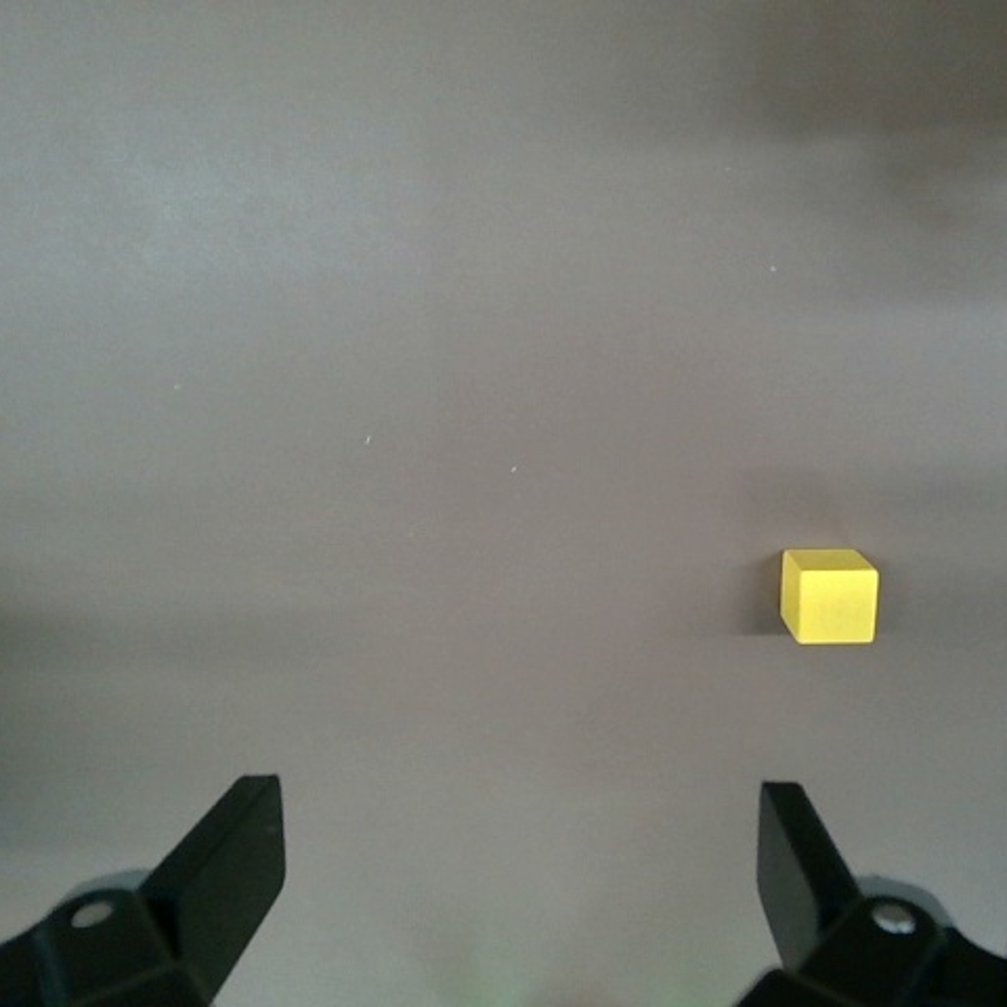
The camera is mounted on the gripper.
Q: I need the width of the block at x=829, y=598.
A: 6.3 cm
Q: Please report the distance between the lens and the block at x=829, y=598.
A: 51.3 cm
